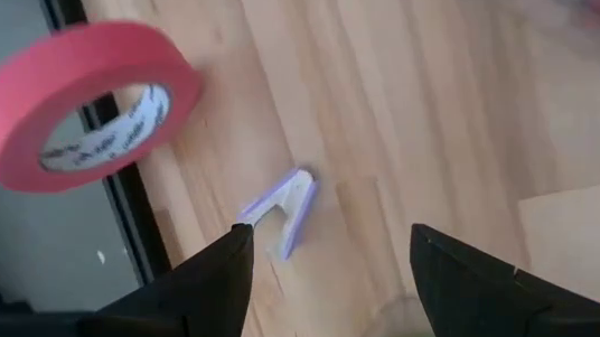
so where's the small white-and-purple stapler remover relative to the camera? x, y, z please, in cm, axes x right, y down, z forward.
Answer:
[-0.3, 0.9, 22.9]
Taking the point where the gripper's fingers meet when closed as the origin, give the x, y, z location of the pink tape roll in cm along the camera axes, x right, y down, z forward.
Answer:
[-11.5, -5.5, 6.0]
